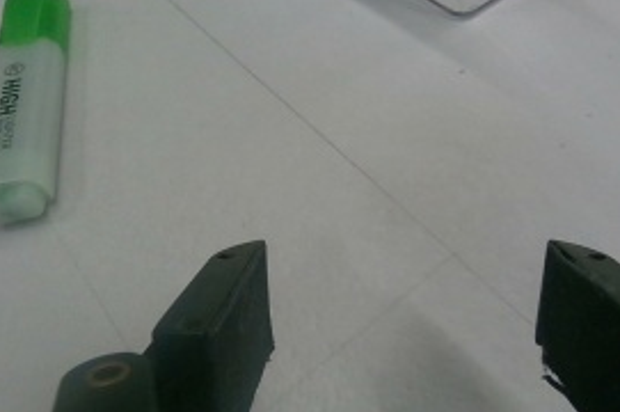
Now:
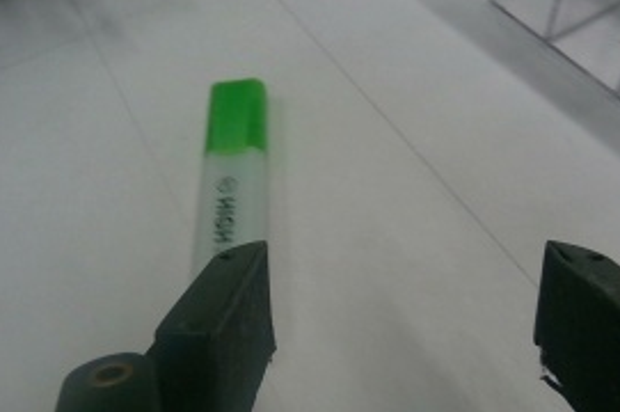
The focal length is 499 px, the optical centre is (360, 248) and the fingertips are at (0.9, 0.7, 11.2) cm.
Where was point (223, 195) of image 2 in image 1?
[9, 78]
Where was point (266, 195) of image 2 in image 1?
[63, 92]
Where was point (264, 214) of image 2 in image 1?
[58, 105]
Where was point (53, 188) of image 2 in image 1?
out of view
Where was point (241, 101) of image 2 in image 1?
[35, 2]
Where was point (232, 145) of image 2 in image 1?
[22, 36]
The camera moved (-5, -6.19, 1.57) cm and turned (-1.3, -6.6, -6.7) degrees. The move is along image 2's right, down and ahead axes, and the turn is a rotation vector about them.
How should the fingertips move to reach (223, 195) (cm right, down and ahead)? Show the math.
Same point in image 1: (9, 78)
Lens distortion: small
With the camera's turn undone = (9, 78) rotated by (1.3, 6.6, 6.7) degrees = (107, 43)
Shift in y = 43 - 195 = -152 px
Pixels from centre = 43 - 248 = -205 px
Depth = (focal length * move down - pixels from centre * move ahead) / shift = (499 * (-6.19) - (-205) * 1.57) / (-152) = (-3088.81 - (-321.85)) / (-152) = -2766.96 / (-152) = 18.2 cm
Right of the camera = (x - centre x) * depth / focal length = (223 - 360) * 18.2 / 499 = -5.0 cm
Down from the camera = (y - centre y) * depth / focal length = (195 - 248) * 18.2 / 499 = -1.9 cm
From the fingertips = (right, down, depth) - fingertips = (-5.0, -1.9, 18.2) - (0.9, 0.7, 11.2) = (-5.9, -2.6, 7.0) cm
Is that point where the fingertips would close? no
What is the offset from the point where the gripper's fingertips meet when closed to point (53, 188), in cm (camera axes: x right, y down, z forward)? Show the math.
Same point in image 1: out of view, so can't triangulate
Depth by eye ~ 20.5 cm
Right of the camera = (x - centre x) * depth / focal length = (53 - 360) * 20.5 / 499 = -12.6 cm
Down from the camera = (y - centre y) * depth / focal length = (188 - 248) * 20.5 / 499 = -2.5 cm
From the fingertips = (right, down, depth) - fingertips = (-12.6, -2.5, 20.5) - (0.9, 0.7, 11.2) = (-13.5, -3.2, 9.3) cm
Is that point where the fingertips would close? no
